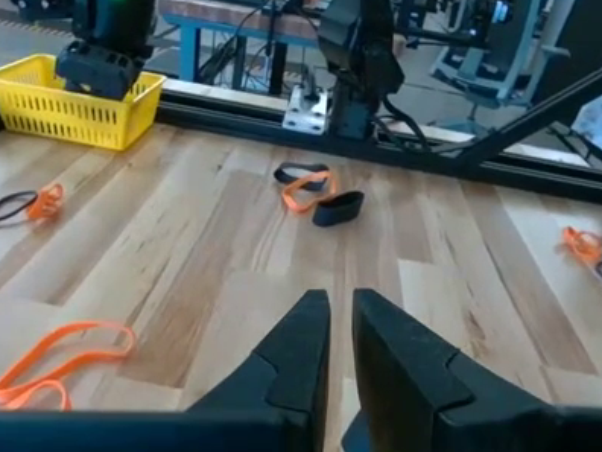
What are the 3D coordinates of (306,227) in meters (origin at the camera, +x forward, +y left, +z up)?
(0.437, -0.005, -0.001)

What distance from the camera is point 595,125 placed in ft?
10.95

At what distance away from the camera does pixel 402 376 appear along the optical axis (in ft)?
0.23

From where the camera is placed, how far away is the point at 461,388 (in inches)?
2.47

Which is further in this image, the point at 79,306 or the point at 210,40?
the point at 210,40

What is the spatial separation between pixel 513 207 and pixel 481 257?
0.14m

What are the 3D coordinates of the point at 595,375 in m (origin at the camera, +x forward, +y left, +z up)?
(0.330, -0.199, -0.101)

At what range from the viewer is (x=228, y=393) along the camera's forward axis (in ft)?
0.20

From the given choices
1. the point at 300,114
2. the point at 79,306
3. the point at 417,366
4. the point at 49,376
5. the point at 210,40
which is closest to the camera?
the point at 417,366

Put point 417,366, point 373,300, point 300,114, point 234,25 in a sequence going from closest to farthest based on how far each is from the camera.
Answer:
1. point 417,366
2. point 373,300
3. point 300,114
4. point 234,25

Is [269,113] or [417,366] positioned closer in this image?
[417,366]

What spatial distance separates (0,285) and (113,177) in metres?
0.17

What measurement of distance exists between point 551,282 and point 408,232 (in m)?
0.13

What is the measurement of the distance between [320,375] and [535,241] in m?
0.48

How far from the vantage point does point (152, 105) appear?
54.9 cm

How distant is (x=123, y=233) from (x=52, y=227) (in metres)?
0.05

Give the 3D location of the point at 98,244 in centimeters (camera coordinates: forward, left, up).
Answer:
(36.6, 15.1, -1.4)

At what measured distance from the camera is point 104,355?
0.28 metres

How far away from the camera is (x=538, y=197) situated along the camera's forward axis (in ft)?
1.91

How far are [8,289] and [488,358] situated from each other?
1.033 feet

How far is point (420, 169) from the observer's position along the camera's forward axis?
0.59 m

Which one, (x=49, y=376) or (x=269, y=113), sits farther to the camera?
(x=269, y=113)

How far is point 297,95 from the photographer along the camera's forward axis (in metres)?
0.69
